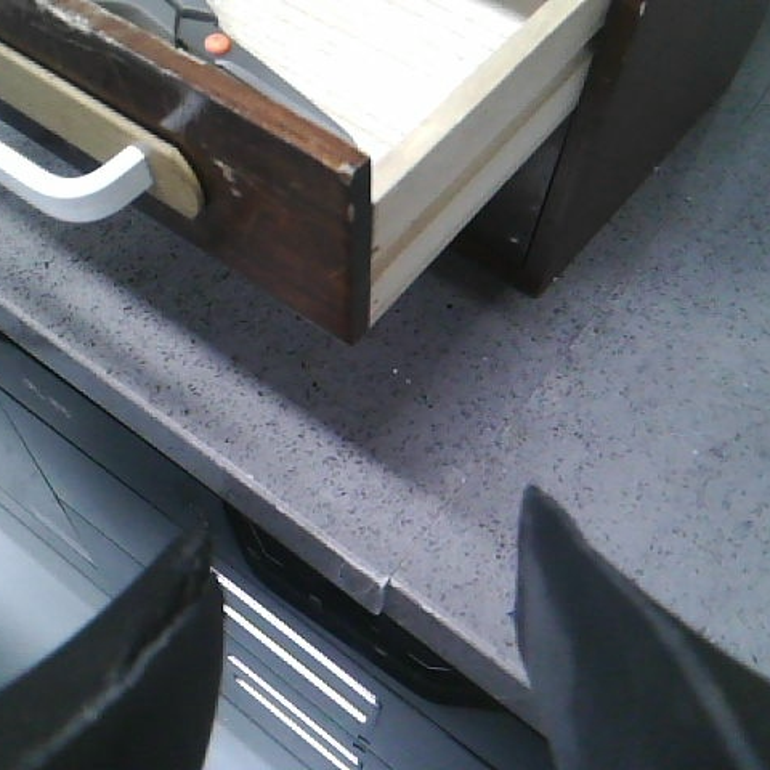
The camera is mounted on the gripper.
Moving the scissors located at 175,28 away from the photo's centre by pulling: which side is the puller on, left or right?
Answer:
left
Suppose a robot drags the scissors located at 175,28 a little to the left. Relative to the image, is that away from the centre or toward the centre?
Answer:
away from the centre
